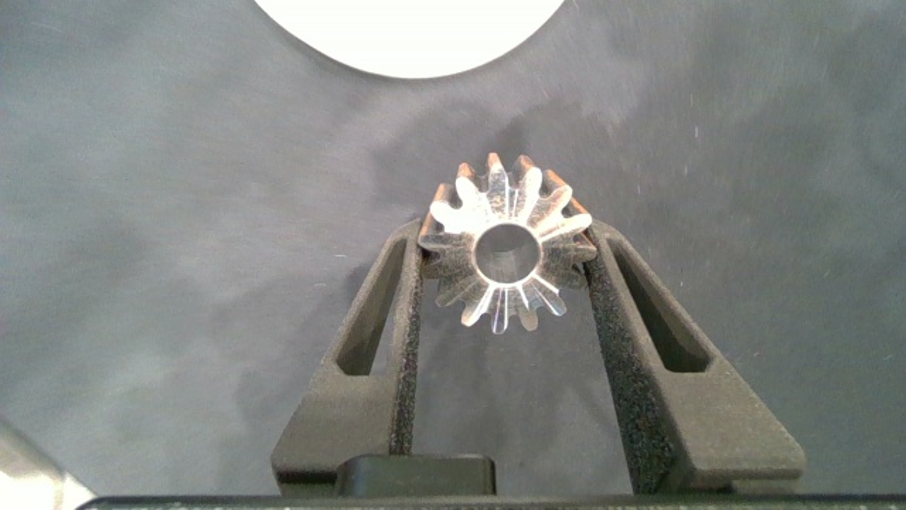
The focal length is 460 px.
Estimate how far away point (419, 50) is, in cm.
16.6
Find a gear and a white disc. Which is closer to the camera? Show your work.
Gear: at (489, 281), depth ≈ 10.8 cm
White disc: at (394, 37), depth ≈ 16.5 cm
Comparison: 10.8 < 16.5
Closer to the camera: gear
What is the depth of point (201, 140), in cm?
18.2
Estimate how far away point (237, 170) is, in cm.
18.4
